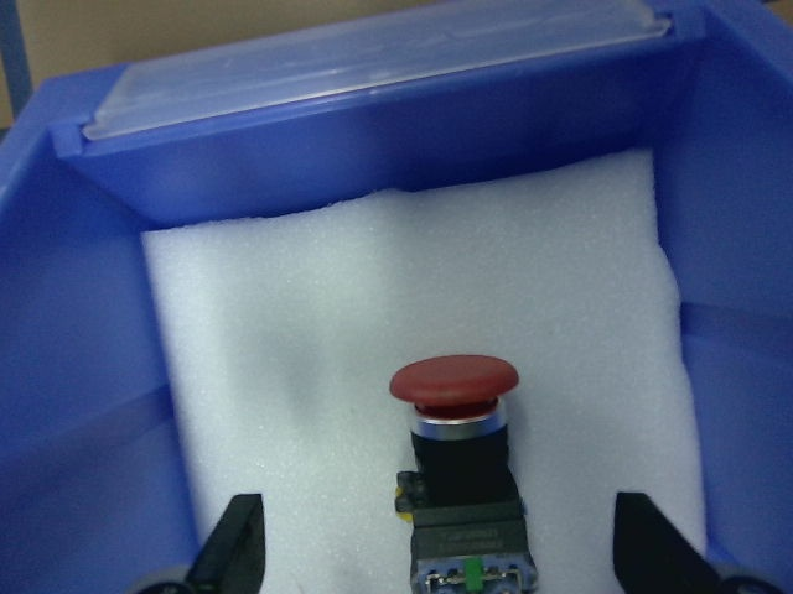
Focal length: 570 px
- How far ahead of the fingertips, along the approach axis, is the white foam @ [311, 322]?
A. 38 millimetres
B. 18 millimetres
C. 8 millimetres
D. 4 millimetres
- A.
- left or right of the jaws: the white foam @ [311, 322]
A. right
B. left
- B.
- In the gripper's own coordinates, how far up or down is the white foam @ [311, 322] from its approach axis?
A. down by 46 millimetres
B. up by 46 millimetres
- B.
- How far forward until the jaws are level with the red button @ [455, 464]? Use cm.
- 0.6 centimetres
